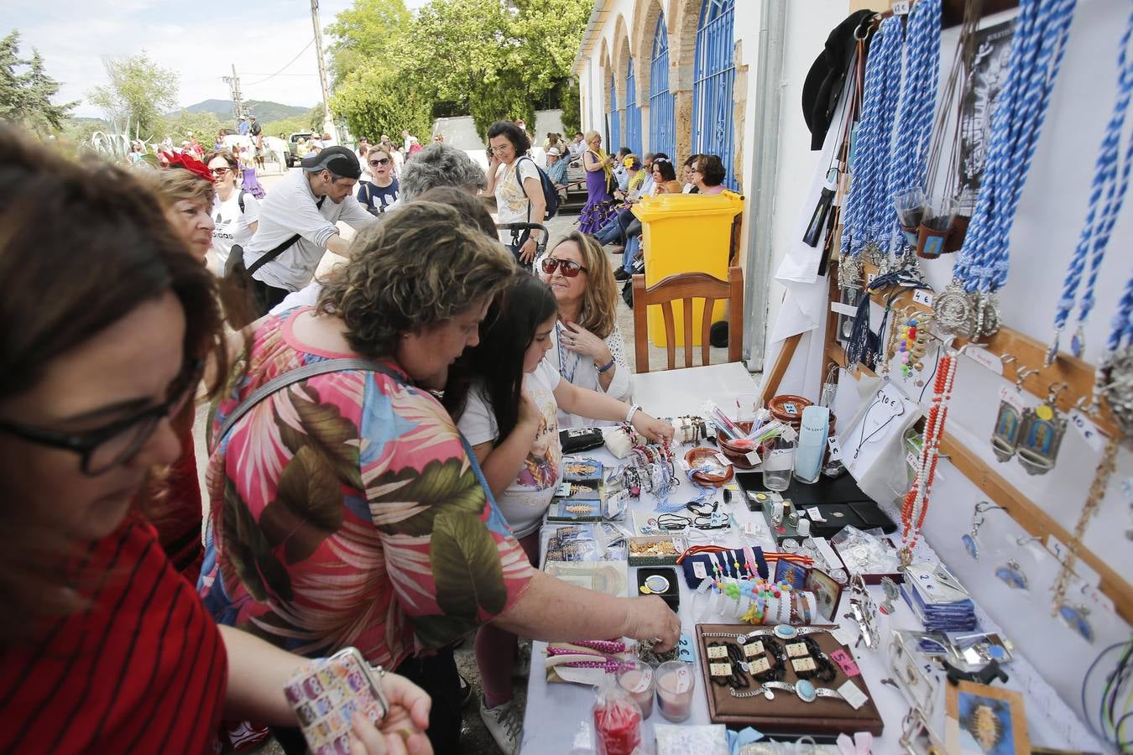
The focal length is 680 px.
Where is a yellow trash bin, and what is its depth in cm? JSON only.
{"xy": [686, 249], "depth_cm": 388.3}
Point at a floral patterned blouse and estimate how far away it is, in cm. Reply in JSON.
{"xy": [348, 512], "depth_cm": 111.4}
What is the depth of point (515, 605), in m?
1.149
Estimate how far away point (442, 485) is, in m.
1.085
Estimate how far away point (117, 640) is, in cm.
82.7
